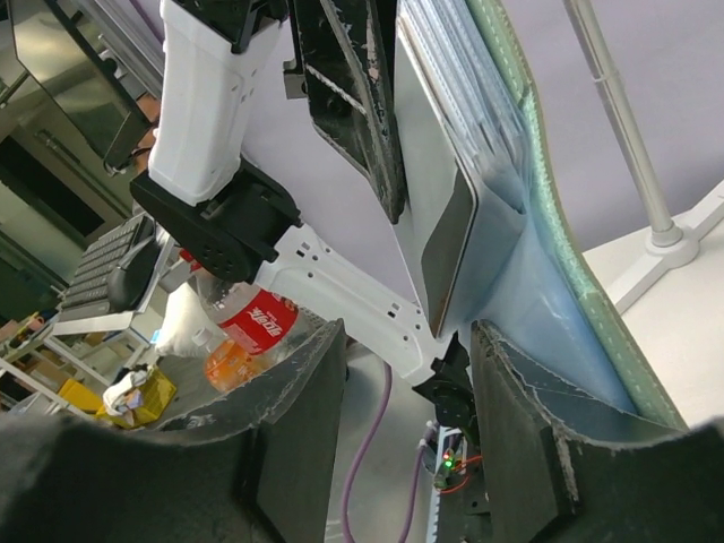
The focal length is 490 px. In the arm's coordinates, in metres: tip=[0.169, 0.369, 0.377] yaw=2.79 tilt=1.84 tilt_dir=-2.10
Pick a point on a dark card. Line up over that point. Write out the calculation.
Dark card: at (450, 225)
Going straight down, the gripper lands: below the picture
Offset right in the picture ≈ 0.030 m
Offset up in the picture ≈ -0.007 m, after correcting for the viewing angle (in raw pixels, the point is above the landing spot)
Picture right, in the arm's axes = (cos(yaw), sin(yaw)) = (cos(2.79), sin(2.79)) = (-0.939, 0.344)
Picture up, in the arm's axes = (-sin(yaw), cos(yaw)) = (-0.344, -0.939)
Move = offset right × picture right + offset up × picture up = 0.030 × (-0.939, 0.344) + (-0.007) × (-0.344, -0.939) = (-0.026, 0.017) m
Target = tip + move = (0.169, 0.369) + (-0.026, 0.017) = (0.143, 0.386) m
Length of the move = √((-0.026)² + 0.017²) = 0.031 m
Lined up already (within 0.02 m)? 0.031 ≥ 0.02, so no
